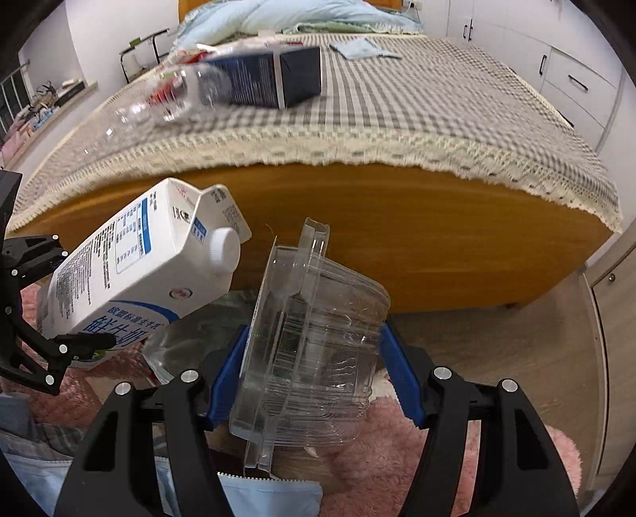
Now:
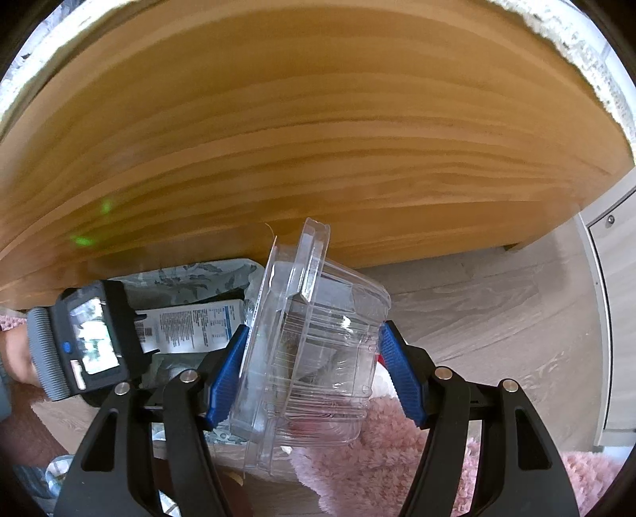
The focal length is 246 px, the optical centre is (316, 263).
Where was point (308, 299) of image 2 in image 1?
moved
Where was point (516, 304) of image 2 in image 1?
[512, 355]
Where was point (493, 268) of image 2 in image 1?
[494, 323]
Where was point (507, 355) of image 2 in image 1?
hidden
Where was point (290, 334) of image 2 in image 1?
moved
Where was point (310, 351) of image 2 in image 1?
moved
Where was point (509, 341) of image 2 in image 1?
hidden
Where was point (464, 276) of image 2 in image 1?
[467, 328]
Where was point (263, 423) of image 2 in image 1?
moved
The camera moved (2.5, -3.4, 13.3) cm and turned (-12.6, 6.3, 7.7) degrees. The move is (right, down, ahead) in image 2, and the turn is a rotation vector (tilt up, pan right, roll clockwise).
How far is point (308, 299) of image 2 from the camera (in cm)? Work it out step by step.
In image 1: it moved, so can't triangulate
Depth: about 10.0 cm
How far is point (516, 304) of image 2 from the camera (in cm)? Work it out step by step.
In image 1: (512, 355)
Lens distortion: too large to triangulate
Depth: about 44.0 cm
